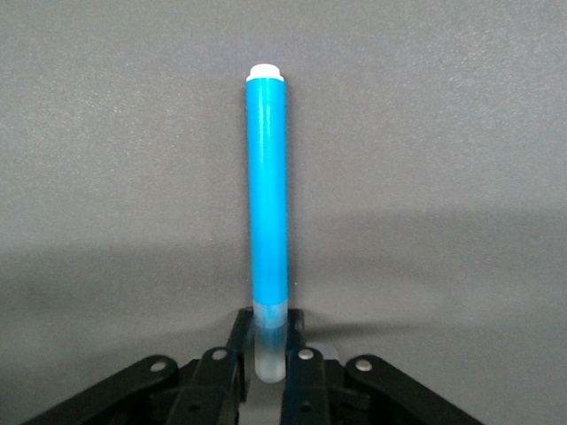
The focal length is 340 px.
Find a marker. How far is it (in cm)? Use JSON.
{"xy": [264, 81], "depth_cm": 12.2}
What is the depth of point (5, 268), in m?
0.155
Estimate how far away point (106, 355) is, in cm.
16.0
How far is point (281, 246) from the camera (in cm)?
13.7
